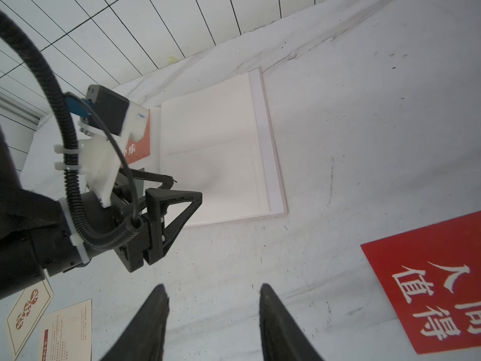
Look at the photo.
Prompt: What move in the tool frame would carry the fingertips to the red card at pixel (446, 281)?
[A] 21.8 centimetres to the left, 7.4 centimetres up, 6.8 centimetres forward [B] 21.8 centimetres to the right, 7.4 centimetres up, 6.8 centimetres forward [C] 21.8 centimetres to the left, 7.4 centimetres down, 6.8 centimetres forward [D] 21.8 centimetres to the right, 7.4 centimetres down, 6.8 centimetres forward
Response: [D]

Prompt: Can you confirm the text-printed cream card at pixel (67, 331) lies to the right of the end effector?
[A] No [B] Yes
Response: [A]

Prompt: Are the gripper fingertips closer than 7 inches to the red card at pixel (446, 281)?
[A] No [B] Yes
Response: [A]

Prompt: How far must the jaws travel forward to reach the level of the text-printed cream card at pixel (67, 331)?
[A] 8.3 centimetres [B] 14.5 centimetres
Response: [B]

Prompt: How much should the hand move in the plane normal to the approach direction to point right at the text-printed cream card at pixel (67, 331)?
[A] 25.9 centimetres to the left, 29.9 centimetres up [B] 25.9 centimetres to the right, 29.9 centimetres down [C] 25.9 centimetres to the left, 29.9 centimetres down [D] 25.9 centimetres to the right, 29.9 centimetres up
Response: [C]

